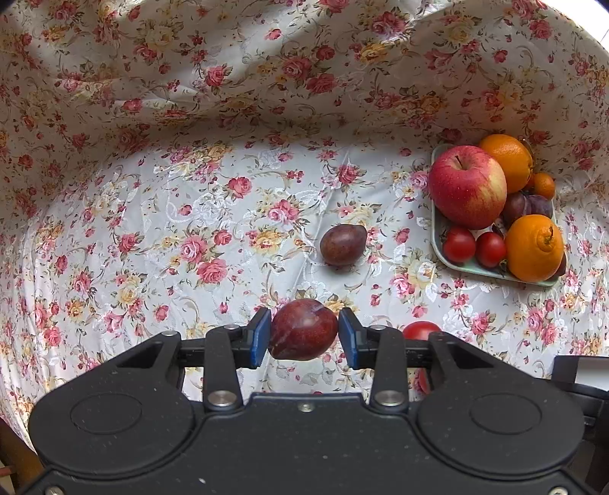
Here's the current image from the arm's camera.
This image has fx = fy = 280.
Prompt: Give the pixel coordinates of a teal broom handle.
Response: Teal broom handle not visible.

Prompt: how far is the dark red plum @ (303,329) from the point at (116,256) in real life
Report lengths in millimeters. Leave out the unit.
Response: 238

